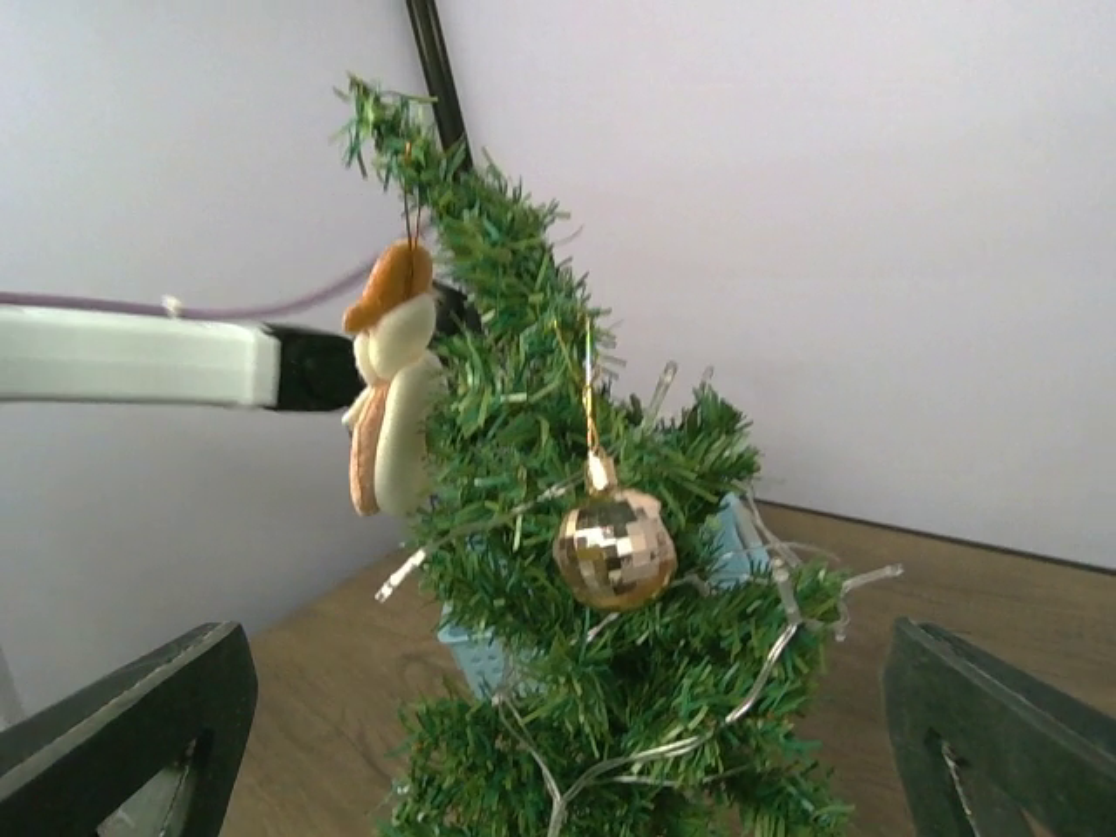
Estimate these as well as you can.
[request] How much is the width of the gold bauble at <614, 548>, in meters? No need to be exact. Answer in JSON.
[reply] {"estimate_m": 0.03}
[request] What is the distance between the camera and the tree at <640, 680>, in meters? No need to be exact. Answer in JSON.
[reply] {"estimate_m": 0.25}
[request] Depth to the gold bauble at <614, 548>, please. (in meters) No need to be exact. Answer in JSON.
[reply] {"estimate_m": 0.20}
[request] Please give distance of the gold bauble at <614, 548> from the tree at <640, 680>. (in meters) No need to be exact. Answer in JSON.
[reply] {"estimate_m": 0.08}
